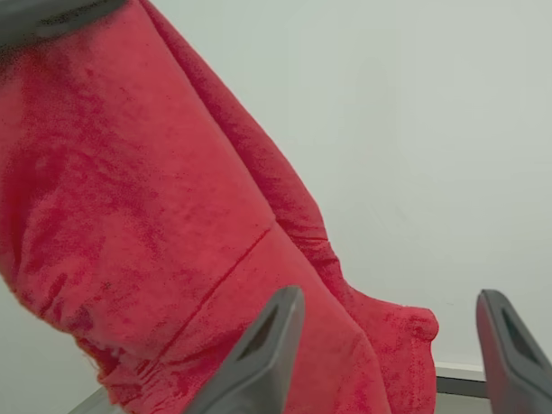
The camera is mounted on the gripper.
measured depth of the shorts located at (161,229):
0.156m
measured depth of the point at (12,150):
0.162m
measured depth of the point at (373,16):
0.639m
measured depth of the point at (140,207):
0.160m
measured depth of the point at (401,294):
0.744m
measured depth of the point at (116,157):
0.162m
